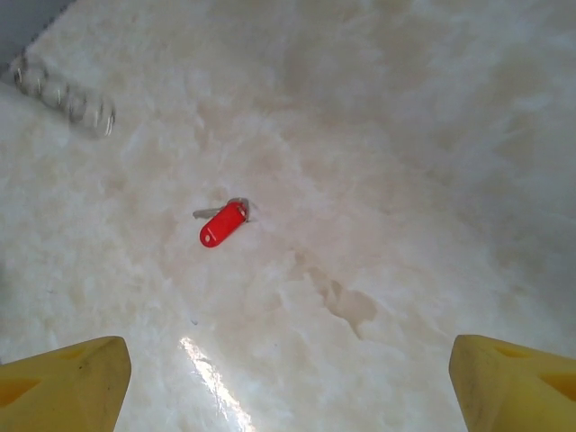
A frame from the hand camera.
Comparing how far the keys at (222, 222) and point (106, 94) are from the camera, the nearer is the keys at (222, 222).
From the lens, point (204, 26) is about 37.8cm away.
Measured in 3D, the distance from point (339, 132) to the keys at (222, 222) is 12.5cm.
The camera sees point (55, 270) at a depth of 34.6cm.
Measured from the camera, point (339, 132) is 30.1cm away.
